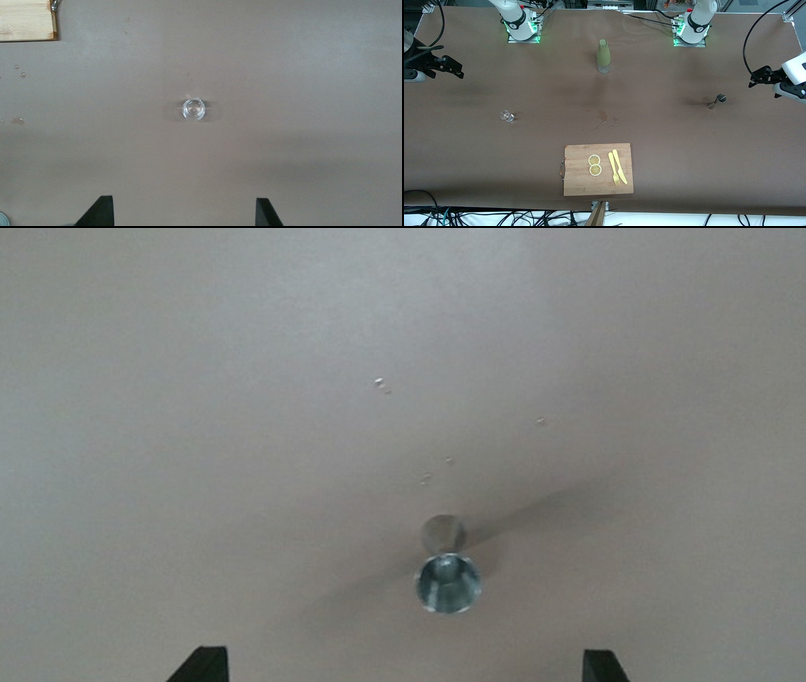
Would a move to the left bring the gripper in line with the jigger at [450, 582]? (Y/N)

N.

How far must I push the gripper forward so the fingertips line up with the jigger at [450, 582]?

Roughly 0.280 m.

